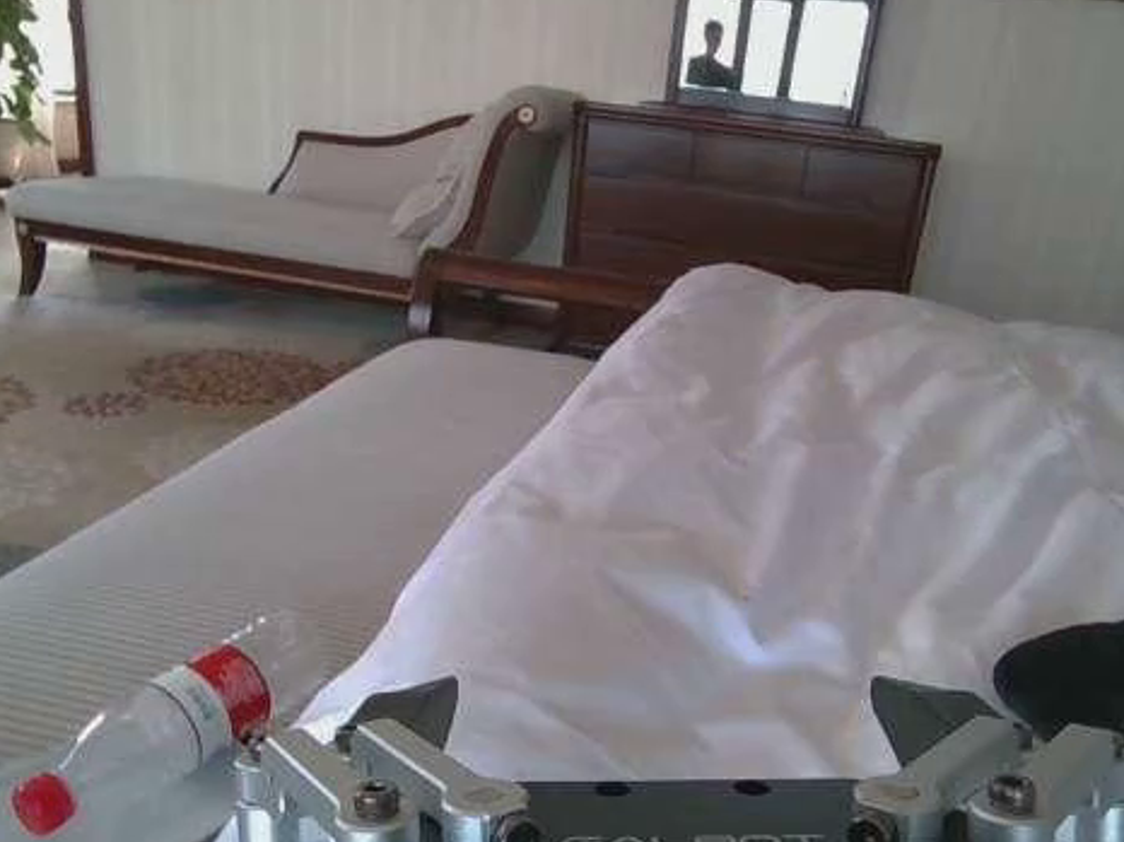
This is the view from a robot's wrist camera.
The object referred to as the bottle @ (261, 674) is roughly 21.0 centimeters long.
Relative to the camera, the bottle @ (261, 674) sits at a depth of 63.2 centimeters.
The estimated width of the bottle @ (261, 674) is 6.1 centimeters.
